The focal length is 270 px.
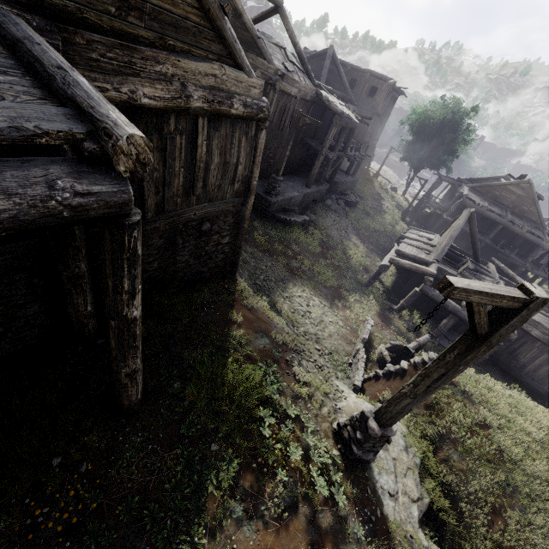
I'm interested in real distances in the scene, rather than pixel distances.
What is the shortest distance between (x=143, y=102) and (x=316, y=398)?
7.05 m

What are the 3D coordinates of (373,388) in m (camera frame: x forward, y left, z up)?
(10.26, -3.70, -4.25)

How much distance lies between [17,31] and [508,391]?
13.2m

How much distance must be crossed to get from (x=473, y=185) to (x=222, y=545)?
36175 millimetres

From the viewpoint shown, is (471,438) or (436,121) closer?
(471,438)

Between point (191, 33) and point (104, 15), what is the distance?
139cm

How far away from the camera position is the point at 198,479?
186 inches

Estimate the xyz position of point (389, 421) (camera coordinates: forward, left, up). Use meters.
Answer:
(5.19, -2.18, -2.78)

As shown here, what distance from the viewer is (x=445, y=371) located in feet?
13.9

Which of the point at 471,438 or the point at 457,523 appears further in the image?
the point at 471,438

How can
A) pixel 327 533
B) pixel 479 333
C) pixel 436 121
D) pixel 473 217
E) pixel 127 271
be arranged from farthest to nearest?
pixel 436 121 > pixel 473 217 > pixel 327 533 > pixel 479 333 > pixel 127 271

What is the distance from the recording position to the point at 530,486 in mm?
6188

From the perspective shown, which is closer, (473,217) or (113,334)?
(113,334)

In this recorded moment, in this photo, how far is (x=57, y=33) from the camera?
3.31 metres

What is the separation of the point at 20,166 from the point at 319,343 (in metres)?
10.8

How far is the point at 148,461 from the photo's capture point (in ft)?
15.4

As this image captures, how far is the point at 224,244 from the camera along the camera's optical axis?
28.2ft

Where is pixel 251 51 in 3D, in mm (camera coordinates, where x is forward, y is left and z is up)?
(14555, 1205, 11803)

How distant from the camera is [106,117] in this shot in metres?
2.48

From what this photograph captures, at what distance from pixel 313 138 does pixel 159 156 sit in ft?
62.3

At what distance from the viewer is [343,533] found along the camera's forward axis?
4.80 meters

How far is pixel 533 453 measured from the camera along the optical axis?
22.6 ft

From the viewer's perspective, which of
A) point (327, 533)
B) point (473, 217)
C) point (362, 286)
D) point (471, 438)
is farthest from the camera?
point (473, 217)
